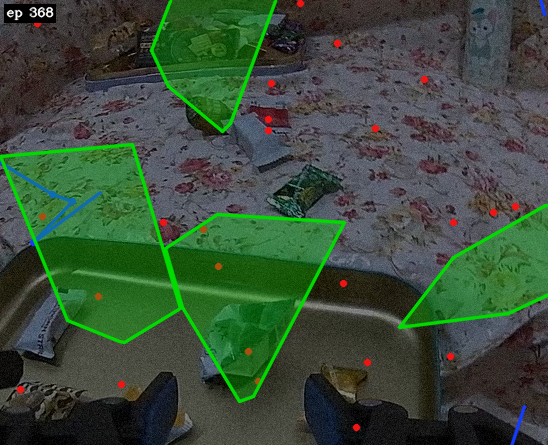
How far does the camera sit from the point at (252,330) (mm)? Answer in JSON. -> {"answer_mm": 243}
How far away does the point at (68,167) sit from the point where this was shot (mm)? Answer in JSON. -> {"answer_mm": 409}
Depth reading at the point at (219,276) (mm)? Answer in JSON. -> {"answer_mm": 301}
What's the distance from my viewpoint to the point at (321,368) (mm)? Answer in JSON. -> {"answer_mm": 244}
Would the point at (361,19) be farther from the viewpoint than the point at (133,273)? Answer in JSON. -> {"answer": true}
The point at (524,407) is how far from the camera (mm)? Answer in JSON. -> {"answer_mm": 274}
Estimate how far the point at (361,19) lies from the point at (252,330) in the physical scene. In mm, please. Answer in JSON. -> {"answer_mm": 566}
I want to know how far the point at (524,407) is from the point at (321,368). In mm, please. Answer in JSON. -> {"answer_mm": 177}
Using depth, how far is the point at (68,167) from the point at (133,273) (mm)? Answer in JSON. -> {"answer_mm": 170}
